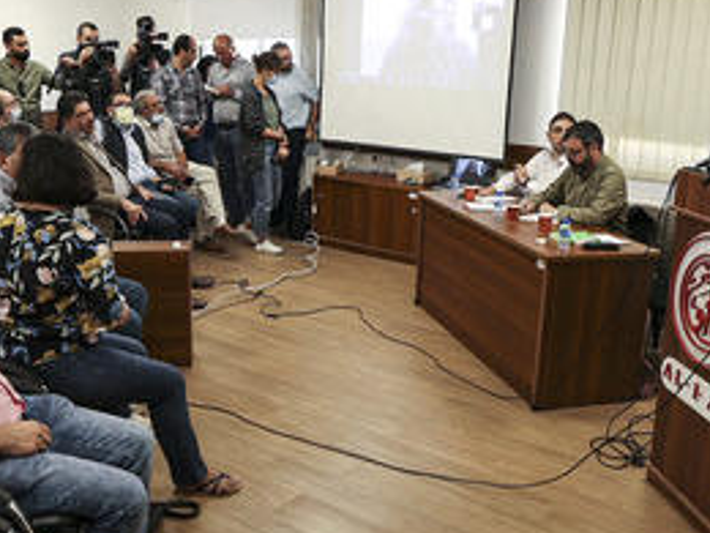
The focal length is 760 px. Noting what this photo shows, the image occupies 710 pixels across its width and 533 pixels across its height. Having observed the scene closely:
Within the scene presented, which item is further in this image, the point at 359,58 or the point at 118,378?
the point at 359,58

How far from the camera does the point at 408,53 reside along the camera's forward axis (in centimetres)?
636

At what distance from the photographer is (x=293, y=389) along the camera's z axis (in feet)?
11.7

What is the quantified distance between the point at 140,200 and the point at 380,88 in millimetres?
2608

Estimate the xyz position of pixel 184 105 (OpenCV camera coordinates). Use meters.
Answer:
(-1.40, -1.32, 6.25)

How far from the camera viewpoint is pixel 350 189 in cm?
618

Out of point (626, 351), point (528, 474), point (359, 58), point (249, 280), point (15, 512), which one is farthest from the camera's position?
point (359, 58)

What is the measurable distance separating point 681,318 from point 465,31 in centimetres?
396

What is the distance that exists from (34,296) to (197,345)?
1.96 m

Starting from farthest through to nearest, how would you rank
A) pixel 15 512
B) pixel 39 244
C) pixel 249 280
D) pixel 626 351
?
pixel 249 280
pixel 626 351
pixel 39 244
pixel 15 512

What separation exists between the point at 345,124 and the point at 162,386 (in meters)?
4.83

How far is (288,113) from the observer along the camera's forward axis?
6.55 meters

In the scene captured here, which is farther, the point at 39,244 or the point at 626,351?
the point at 626,351

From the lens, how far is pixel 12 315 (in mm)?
2169

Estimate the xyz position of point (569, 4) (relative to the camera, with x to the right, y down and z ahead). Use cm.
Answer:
(157, -191, 556)

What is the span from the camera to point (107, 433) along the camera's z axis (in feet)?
6.74

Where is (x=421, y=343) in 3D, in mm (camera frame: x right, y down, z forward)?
(375, 430, 4230)

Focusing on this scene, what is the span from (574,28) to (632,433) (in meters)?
3.41

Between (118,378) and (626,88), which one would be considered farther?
(626,88)

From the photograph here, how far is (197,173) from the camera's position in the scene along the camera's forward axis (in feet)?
18.2

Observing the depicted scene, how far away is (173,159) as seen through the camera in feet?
17.6

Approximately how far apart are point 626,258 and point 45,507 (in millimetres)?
2516

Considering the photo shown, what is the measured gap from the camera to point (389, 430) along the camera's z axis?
321 cm
